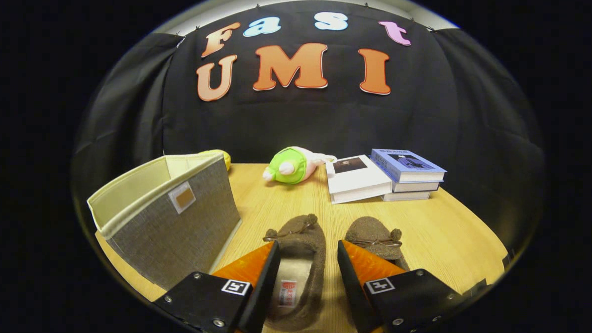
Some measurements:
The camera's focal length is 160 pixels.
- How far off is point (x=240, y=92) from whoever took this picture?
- Looking through the camera, point (x=240, y=92) is about 70.3 centimeters away.
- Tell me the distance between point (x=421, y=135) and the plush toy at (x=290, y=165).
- The segment joining point (x=421, y=135) and the plush toy at (x=290, y=165) has a length of 72.0 centimeters.
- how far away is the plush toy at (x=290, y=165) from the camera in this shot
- From the lens, the plush toy at (x=290, y=165) is about 43.1 centimeters away.
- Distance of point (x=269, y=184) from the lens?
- Along the camera's viewing axis, point (x=269, y=184) is 51.2 centimeters out.
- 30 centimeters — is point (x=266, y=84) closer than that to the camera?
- No
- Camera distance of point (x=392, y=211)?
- The camera is separated from point (x=392, y=211) by 32.4 centimeters.
